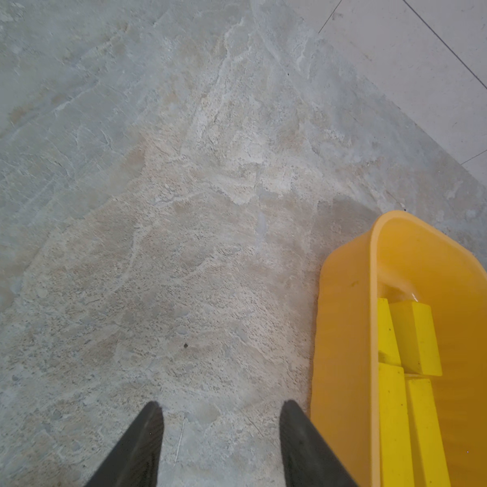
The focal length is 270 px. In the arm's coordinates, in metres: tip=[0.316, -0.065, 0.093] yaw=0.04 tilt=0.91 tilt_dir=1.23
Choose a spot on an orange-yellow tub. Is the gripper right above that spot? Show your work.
Orange-yellow tub: pixel (402, 261)
Where the gripper would land: (164, 390)
Error right in the picture ≈ 0.213 m
Error up in the picture ≈ 0.098 m
Picture right, in the arm's axes = (cos(yaw), sin(yaw)) = (cos(0.04), sin(0.04)) = (0.999, 0.040)
Picture up, in the arm's axes = (-sin(yaw), cos(yaw)) = (-0.040, 0.999)
Move = error right * picture right + error up * picture up = 0.213 * (0.999, 0.040) + 0.098 * (-0.040, 0.999) = (0.209, 0.106) m
Goal = tip + move = (0.316, -0.065) + (0.209, 0.106) = (0.525, 0.041) m
Distance to move = sqrt(0.209^2 + 0.106^2) = 0.234 m
Lined up (within 0.02 m)? 0.234 >= 0.02, so no
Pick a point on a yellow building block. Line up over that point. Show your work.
Yellow building block: pixel (394, 423)
Where the gripper would land: (164, 390)
Error right in the picture ≈ 0.173 m
Error up in the picture ≈ -0.027 m
Picture right, in the arm's axes = (cos(yaw), sin(yaw)) = (cos(0.04), sin(0.04)) = (0.999, 0.040)
Picture up, in the arm's axes = (-sin(yaw), cos(yaw)) = (-0.040, 0.999)
Move = error right * picture right + error up * picture up = 0.173 * (0.999, 0.040) + (-0.027) * (-0.040, 0.999) = (0.174, -0.020) m
Goal = tip + move = (0.316, -0.065) + (0.174, -0.020) = (0.490, -0.085) m
Distance to move = sqrt(0.174^2 + (-0.020)^2) = 0.175 m
Lined up to begin with (within 0.02 m)? 0.175 >= 0.02, so no
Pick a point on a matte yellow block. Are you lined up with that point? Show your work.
Matte yellow block: pixel (386, 337)
Where the gripper would land: (164, 390)
Error right in the picture ≈ 0.183 m
Error up in the picture ≈ 0.032 m
Picture right, in the arm's axes = (cos(yaw), sin(yaw)) = (cos(0.04), sin(0.04)) = (0.999, 0.040)
Picture up, in the arm's axes = (-sin(yaw), cos(yaw)) = (-0.040, 0.999)
Move = error right * picture right + error up * picture up = 0.183 * (0.999, 0.040) + 0.032 * (-0.040, 0.999) = (0.182, 0.039) m
Goal = tip + move = (0.316, -0.065) + (0.182, 0.039) = (0.498, -0.026) m
Distance to move = sqrt(0.182^2 + 0.039^2) = 0.186 m
Lined up (within 0.02 m)? 0.186 >= 0.02, so no
